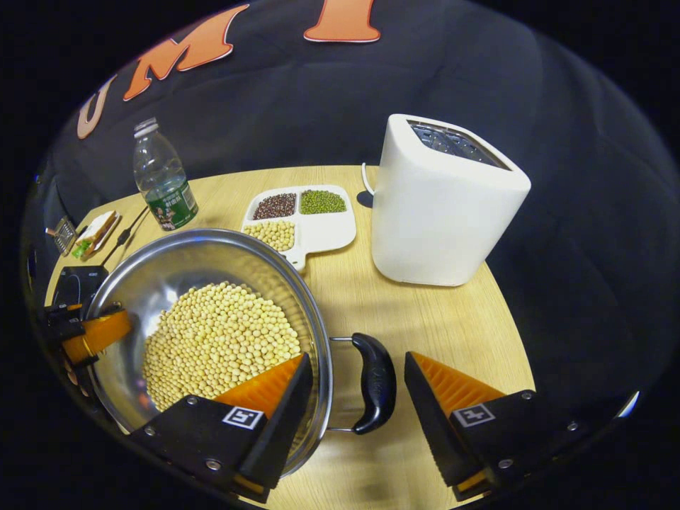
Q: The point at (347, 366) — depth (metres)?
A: 0.190 metres
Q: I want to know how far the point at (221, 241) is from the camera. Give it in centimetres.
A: 19.1 centimetres
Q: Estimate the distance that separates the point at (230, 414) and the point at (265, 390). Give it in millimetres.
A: 30 millimetres
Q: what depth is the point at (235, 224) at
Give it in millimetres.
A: 326 millimetres
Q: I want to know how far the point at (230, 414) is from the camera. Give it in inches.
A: 2.3 inches
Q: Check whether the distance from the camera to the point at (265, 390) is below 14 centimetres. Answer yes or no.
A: yes
